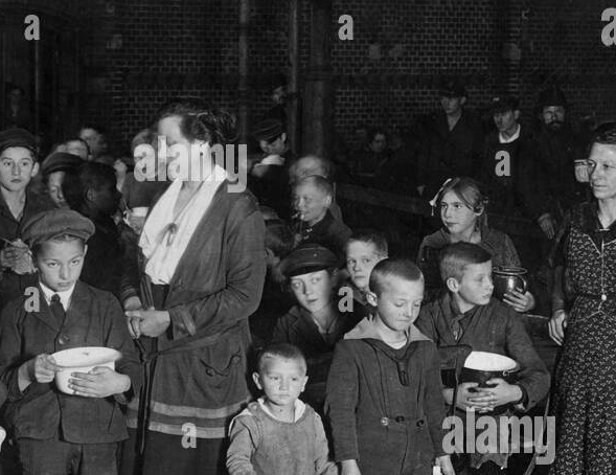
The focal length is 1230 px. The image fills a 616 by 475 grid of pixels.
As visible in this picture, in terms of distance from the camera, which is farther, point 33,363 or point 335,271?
point 335,271

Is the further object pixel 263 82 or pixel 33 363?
pixel 263 82

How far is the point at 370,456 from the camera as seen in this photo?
427cm

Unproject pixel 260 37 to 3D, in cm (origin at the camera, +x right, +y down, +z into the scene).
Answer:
(-59, -248, 1523)

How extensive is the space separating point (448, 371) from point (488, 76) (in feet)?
39.5

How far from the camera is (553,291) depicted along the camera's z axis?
5.28 m

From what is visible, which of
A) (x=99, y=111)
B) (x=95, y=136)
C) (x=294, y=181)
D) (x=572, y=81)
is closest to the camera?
(x=294, y=181)

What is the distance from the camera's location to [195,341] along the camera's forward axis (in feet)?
14.5

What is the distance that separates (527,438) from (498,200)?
5505 mm

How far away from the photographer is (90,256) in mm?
5203

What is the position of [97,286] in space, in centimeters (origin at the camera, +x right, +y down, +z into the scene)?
(-88, 20, 511)

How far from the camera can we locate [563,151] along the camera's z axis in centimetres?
1059

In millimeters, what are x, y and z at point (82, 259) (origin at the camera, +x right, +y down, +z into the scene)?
(-775, 78, 4178)

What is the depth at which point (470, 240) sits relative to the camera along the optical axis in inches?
209

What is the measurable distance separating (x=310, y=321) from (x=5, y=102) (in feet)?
33.5

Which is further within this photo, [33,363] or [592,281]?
[592,281]

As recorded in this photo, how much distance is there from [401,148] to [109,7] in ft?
13.7

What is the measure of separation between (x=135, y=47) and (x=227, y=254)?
10.5m

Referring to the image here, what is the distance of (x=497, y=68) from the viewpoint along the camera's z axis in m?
16.6

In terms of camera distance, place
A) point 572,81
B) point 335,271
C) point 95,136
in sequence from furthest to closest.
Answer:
point 572,81
point 95,136
point 335,271

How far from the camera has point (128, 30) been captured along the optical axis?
570 inches

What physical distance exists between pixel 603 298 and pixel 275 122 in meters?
3.49

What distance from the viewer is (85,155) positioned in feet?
25.6
